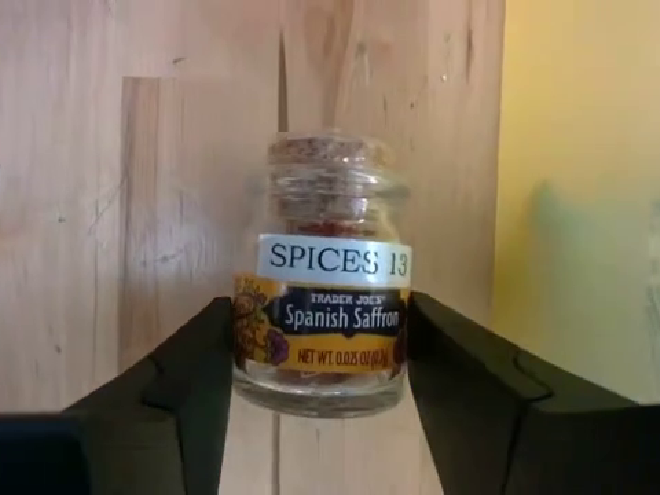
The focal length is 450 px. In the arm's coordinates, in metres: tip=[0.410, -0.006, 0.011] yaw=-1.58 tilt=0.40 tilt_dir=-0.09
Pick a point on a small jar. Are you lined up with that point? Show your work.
Small jar: at (325, 260)
Spot straight below the gripper: (326, 320)
Gap right in the image ≈ -0.003 m
Gap up in the image ≈ 0.015 m
Image right, in the arm's axes = (cos(yaw), sin(yaw)) = (cos(-1.58), sin(-1.58)) = (-0.009, -1.000)
Image up, in the arm's axes = (-sin(yaw), cos(yaw)) = (1.000, -0.009)
Move = gap right · image right + gap up · image up = -0.003 · (-0.009, -1.000) + 0.015 · (1.000, -0.009) = (0.015, 0.003) m
Target = tip + move = (0.410, -0.006) + (0.015, 0.003) = (0.425, -0.003) m
Length of the move = √(0.015² + 0.003²) = 0.015 m
Lined up (within 0.02 m)? 0.015 < 0.02, so yes
